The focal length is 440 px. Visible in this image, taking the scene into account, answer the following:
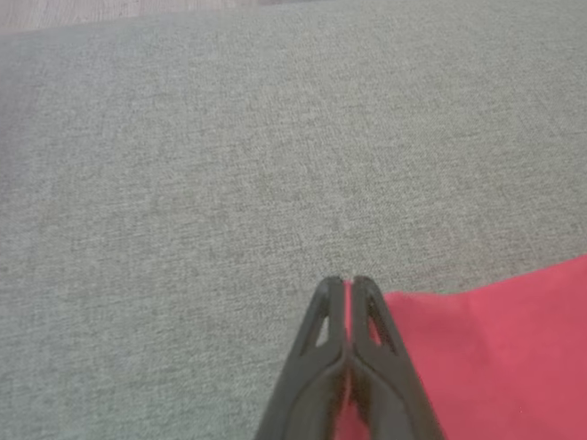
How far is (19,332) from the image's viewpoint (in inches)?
5.66

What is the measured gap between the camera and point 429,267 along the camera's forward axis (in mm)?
147

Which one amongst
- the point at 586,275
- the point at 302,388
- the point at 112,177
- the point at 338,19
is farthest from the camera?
the point at 338,19

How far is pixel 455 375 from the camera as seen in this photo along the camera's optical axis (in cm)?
12.6

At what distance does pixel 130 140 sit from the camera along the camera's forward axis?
0.628 feet

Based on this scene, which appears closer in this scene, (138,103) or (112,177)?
(112,177)

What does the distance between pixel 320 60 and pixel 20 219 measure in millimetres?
147

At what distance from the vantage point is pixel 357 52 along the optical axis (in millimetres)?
225

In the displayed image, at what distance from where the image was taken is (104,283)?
0.152 metres

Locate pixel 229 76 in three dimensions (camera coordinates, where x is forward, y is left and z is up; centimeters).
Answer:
(21.6, 3.0, 6.8)

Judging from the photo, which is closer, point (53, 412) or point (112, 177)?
point (53, 412)

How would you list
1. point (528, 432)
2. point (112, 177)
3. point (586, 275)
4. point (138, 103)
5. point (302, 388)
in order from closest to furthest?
point (302, 388) < point (528, 432) < point (586, 275) < point (112, 177) < point (138, 103)

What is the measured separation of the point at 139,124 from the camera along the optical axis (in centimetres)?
19.7

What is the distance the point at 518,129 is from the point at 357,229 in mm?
91

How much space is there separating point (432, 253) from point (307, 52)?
0.426ft

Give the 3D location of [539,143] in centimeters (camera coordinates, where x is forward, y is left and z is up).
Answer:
(17.8, -10.5, 3.3)

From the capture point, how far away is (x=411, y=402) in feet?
0.217

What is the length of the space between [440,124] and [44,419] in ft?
0.587

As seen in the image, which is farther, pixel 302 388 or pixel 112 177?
pixel 112 177

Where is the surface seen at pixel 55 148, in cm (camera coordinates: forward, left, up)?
(19.2, 9.7, 2.9)

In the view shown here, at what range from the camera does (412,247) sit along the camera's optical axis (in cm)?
15.2

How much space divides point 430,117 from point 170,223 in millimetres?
118
